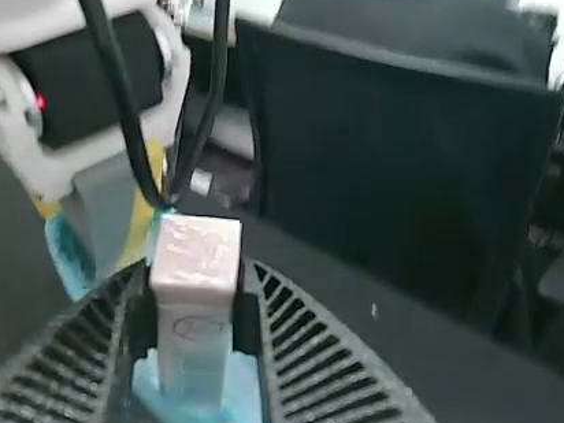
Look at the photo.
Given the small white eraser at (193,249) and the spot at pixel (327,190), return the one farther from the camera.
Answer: spot at pixel (327,190)
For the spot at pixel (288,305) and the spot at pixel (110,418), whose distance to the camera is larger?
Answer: spot at pixel (288,305)
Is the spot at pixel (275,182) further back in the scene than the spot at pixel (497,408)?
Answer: Yes
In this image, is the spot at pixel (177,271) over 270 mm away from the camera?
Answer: No
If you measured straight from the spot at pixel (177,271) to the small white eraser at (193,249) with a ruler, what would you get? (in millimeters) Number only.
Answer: 7
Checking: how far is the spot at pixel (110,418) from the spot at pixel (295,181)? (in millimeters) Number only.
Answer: 753
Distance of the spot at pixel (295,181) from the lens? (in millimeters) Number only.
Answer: 839
